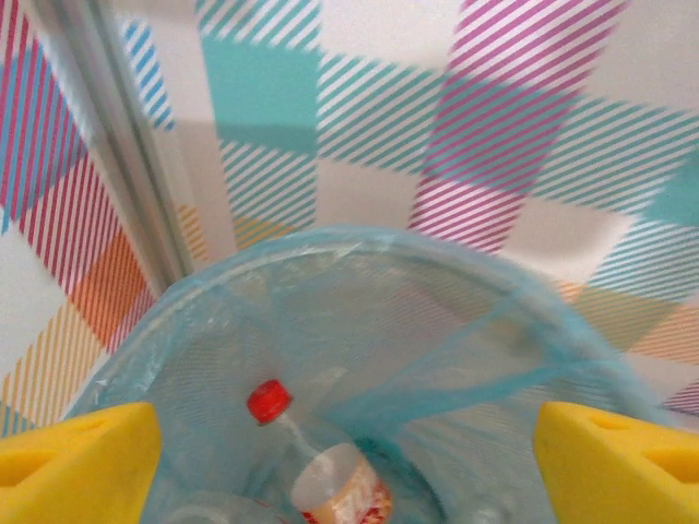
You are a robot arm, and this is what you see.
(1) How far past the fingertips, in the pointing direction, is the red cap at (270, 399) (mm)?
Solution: 164 millimeters
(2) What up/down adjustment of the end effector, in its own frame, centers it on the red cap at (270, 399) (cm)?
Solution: 14.8 centimeters down
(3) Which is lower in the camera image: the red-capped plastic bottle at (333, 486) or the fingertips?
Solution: the red-capped plastic bottle at (333, 486)
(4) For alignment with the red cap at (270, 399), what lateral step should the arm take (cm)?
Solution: 5.2 centimeters to the left
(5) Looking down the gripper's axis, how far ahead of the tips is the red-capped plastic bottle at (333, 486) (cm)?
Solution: 13.5 centimeters
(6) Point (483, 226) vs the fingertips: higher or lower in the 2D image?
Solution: higher
